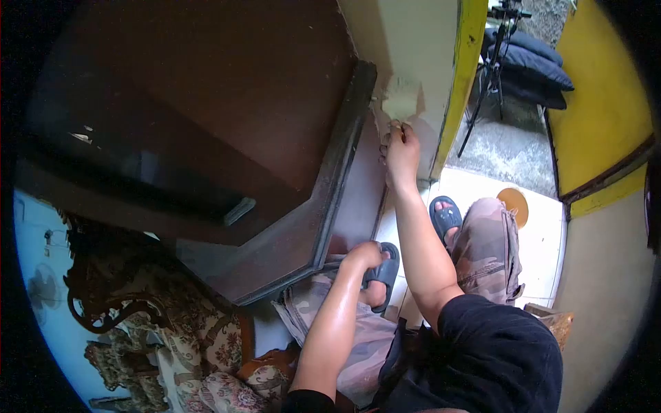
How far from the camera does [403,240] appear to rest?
1.214 feet

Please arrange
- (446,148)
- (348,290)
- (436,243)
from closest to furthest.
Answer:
(436,243)
(348,290)
(446,148)

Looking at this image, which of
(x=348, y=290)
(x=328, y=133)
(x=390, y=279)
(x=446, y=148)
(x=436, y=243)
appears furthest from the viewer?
(x=390, y=279)

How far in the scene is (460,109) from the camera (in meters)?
0.389

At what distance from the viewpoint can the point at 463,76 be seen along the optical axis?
293 mm

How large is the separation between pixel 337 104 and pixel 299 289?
37.2 centimetres

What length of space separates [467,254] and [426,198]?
0.571 metres

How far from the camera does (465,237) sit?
361 mm

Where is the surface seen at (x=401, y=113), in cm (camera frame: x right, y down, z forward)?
(11.8, -16.6, 36.3)

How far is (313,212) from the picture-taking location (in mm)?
278

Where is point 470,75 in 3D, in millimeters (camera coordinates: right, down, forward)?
(246, -233, 284)

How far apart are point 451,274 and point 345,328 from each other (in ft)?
0.745

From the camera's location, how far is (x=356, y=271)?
402 mm

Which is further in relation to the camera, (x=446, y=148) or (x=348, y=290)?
(x=446, y=148)

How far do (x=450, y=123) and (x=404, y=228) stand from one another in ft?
1.005

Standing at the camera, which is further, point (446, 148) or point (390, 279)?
point (390, 279)

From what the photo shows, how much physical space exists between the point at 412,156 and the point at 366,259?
226 millimetres

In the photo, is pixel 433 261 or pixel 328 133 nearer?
pixel 328 133

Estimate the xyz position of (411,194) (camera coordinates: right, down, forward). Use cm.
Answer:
(12.2, -1.0, 34.0)

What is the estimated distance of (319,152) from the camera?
292 millimetres

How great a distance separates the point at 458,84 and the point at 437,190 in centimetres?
62.2

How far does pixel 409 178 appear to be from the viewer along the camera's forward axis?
1.118 feet

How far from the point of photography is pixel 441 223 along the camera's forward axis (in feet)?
2.532
